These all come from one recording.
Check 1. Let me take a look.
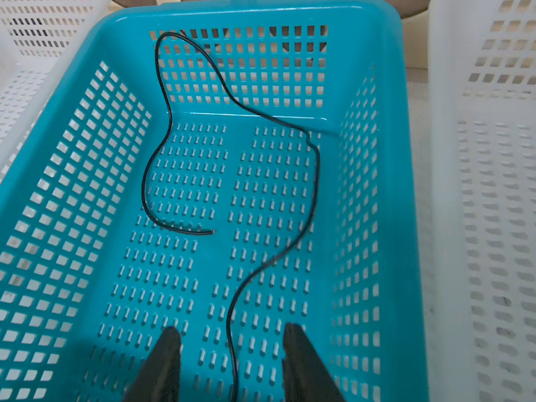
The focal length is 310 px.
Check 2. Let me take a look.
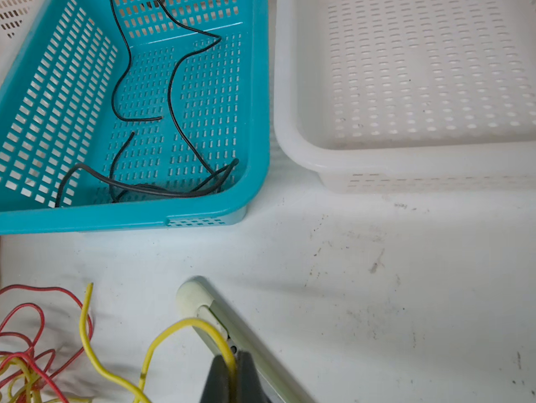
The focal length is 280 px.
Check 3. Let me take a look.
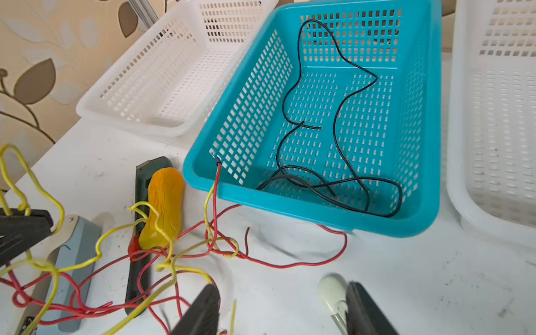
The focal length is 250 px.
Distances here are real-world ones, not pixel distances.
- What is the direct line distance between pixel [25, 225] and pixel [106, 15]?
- 26.9 inches
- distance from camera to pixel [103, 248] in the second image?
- 10.8 inches
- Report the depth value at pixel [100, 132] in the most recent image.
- 22.5 inches
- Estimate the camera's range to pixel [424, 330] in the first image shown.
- 5.9 inches
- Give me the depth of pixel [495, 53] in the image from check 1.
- 10.3 inches
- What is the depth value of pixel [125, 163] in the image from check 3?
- 19.5 inches
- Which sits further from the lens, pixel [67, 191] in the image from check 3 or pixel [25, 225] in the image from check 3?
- Pixel [67, 191] in the image from check 3
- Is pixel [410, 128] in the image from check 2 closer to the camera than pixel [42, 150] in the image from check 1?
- No
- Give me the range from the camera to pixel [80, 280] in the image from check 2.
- 10.4 inches
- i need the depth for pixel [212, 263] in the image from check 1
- 10.6 inches
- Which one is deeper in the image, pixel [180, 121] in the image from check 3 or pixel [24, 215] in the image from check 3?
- Pixel [180, 121] in the image from check 3
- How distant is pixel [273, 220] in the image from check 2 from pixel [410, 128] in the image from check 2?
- 5.9 inches
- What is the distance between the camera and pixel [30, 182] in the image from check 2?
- 9.8 inches
